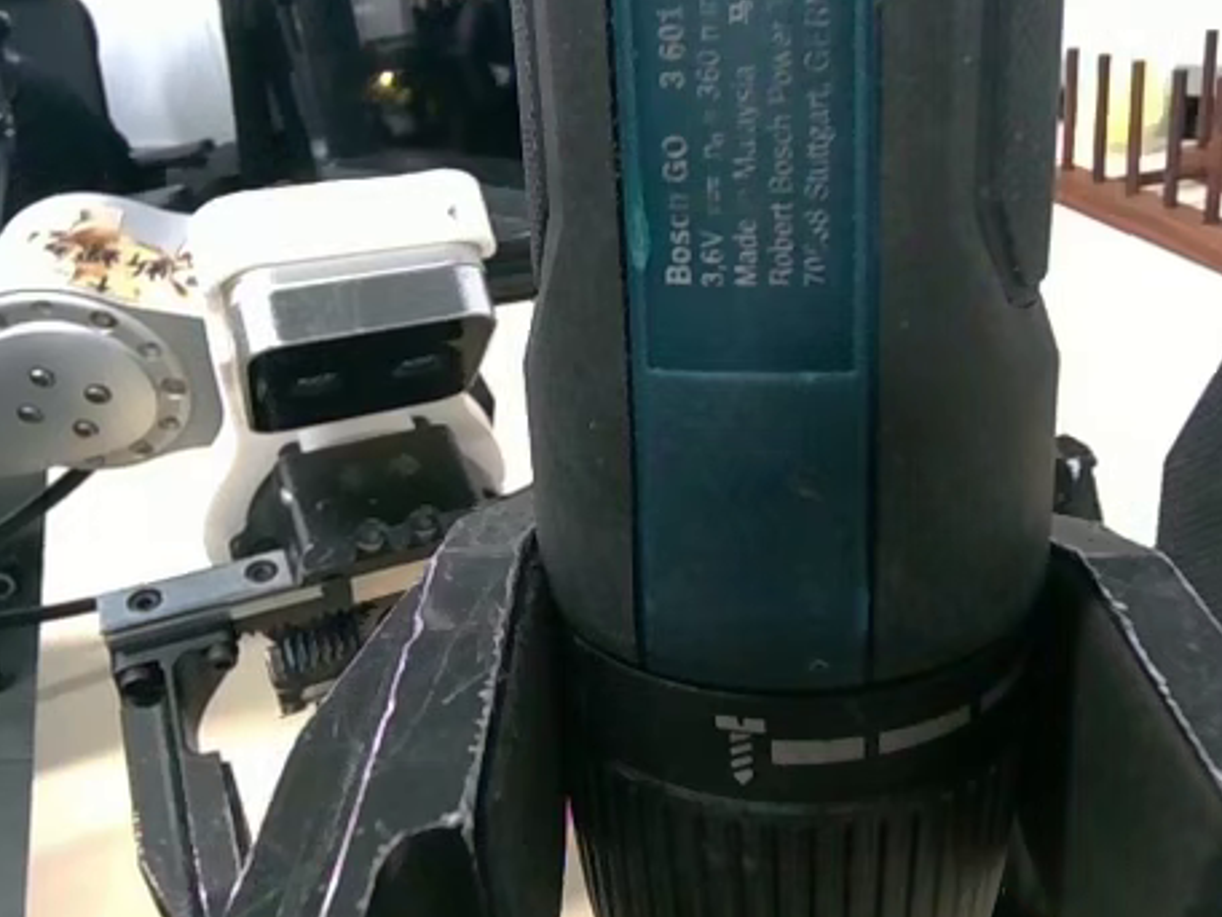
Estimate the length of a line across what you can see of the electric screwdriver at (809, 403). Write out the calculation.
Physical span ≈ 3.4 cm
Edge pixels: (531, 403), (1051, 403)
Span in pixels = 1051 − 531 = 520 px
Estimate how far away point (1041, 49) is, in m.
0.065
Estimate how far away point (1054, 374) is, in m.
0.071
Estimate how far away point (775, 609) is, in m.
0.066
